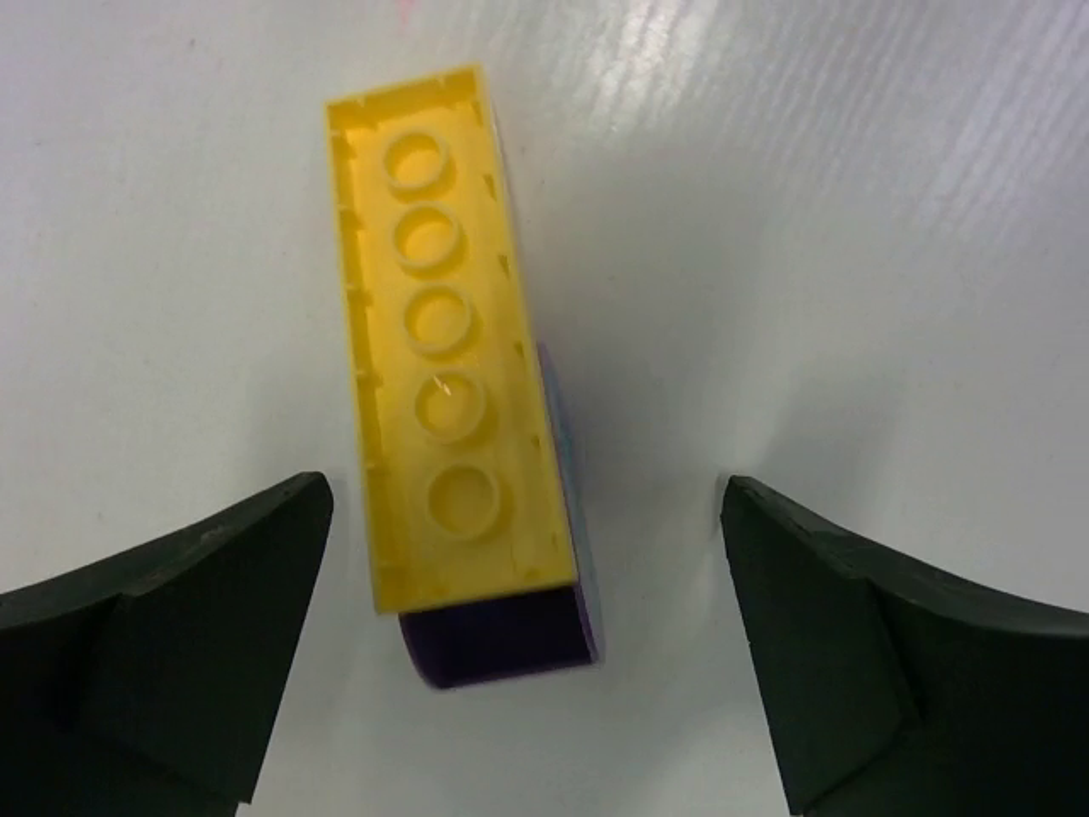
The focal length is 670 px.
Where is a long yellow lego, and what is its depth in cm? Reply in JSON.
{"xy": [467, 514], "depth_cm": 11.1}
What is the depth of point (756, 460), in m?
0.153
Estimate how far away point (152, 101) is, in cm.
14.0
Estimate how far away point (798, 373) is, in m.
0.145
